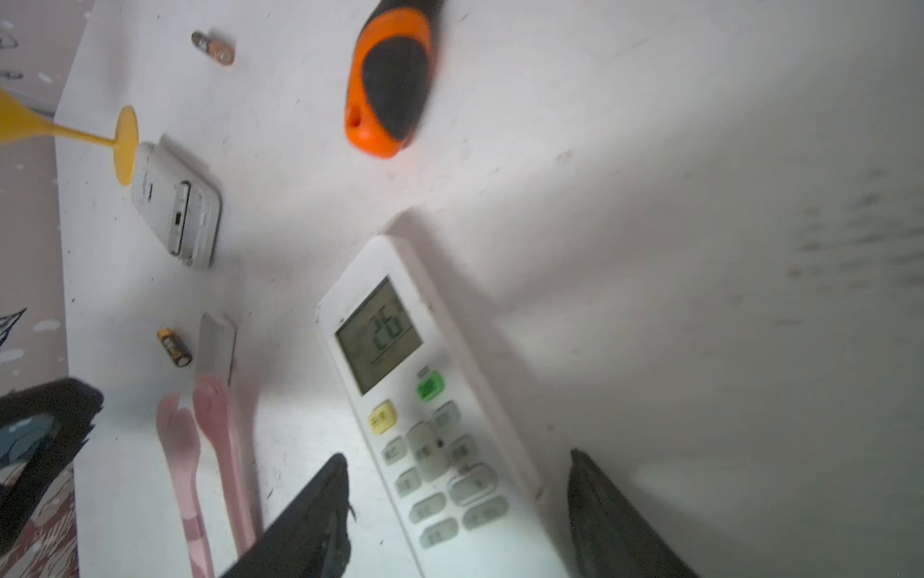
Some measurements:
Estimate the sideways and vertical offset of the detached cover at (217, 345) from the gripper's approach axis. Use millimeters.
It's 164 millimeters left and 47 millimeters down.
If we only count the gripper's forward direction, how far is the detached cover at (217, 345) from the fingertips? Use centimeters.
That'd be 12 centimeters.
